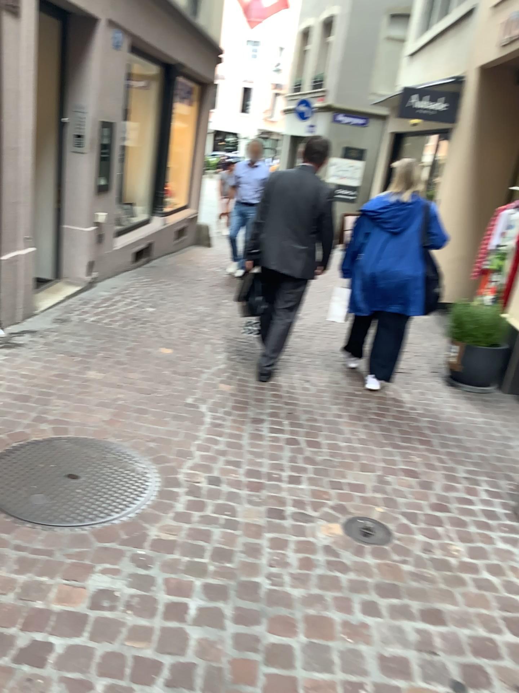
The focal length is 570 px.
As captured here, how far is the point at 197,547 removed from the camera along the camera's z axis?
213cm

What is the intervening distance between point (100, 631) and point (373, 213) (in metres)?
3.07

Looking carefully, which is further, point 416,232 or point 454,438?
point 416,232

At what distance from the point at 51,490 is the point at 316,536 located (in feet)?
3.57

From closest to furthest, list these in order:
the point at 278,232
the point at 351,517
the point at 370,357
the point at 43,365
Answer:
the point at 351,517 → the point at 43,365 → the point at 278,232 → the point at 370,357

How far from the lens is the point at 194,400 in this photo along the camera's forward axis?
3484 mm

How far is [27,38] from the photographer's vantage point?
368 centimetres

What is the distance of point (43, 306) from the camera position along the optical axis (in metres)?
4.90

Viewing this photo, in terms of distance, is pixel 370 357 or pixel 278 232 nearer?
pixel 278 232

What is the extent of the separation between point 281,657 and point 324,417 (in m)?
1.95

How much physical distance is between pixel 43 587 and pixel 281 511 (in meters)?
1.01

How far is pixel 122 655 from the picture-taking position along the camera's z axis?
5.25ft

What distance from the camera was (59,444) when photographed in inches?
106

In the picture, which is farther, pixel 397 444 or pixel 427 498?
pixel 397 444

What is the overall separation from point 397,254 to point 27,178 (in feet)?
8.68

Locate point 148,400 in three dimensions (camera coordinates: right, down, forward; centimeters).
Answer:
(-64, 36, 336)

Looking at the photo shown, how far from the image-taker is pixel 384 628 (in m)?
1.83

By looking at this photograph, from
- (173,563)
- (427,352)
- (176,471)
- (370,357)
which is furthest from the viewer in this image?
(427,352)

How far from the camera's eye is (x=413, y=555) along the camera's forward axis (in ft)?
7.38

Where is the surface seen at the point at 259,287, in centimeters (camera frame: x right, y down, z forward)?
(1, -36, 394)

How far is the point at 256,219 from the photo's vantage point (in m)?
3.92

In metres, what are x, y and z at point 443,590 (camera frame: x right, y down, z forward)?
(0.66, 0.90, 2.05)

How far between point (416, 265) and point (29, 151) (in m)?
2.81
